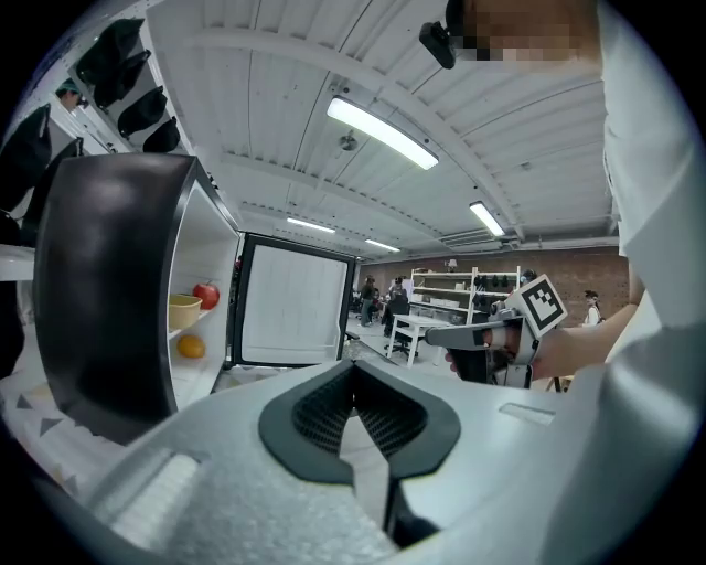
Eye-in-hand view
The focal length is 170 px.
> What is the depth value of the spot at pixel (413, 323), in m? Roughly is fine. Reply in plain English.
The depth is 2.4 meters.
> The spot at pixel (349, 141) — depth, in m? Roughly is fine. Reply in plain English.
Roughly 1.4 meters.
> Distance of the spot at pixel (409, 278) from the lens, in m? Roughly is fine. Reply in plain English.
4.9 meters.
